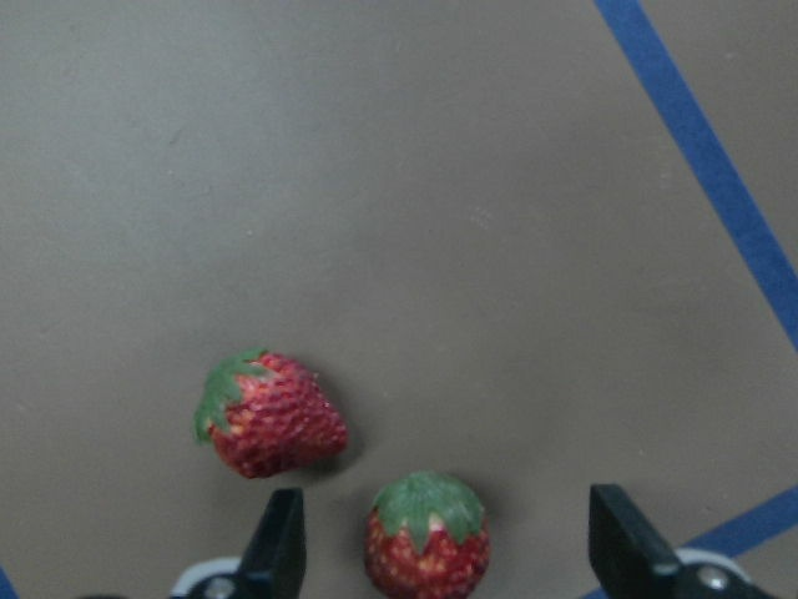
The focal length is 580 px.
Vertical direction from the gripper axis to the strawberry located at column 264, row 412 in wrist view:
Up.
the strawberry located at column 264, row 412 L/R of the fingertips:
Left.
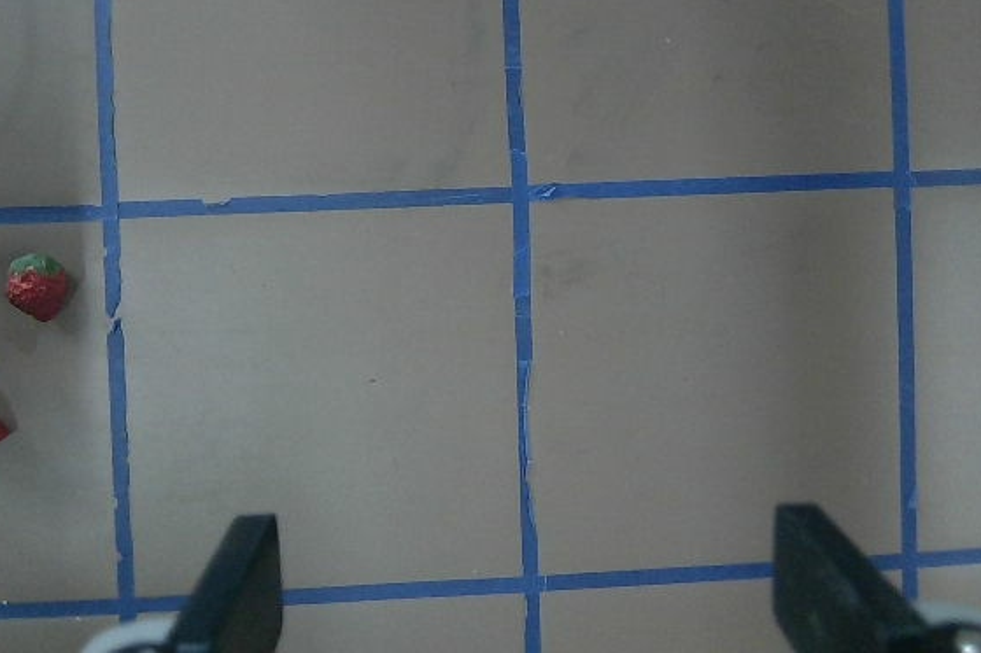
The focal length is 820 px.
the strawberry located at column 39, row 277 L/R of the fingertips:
Left.
